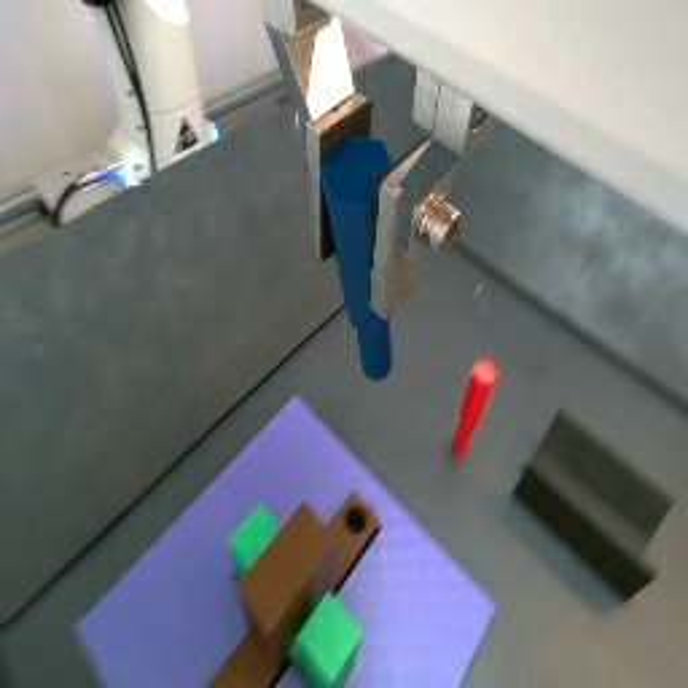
Looking at this photo, what's the depth of the surface at (x=130, y=442) in centimetres? 41.7cm
Who's closer to the camera, the surface at (x=339, y=592) or the surface at (x=374, y=186)? the surface at (x=374, y=186)
Is the surface at (x=447, y=471) farther from the camera than the surface at (x=385, y=538), or is it the other way around? the surface at (x=447, y=471)
Work out how far the surface at (x=399, y=345) is from the camera's viewpoint. (in centimetres) 55.0cm
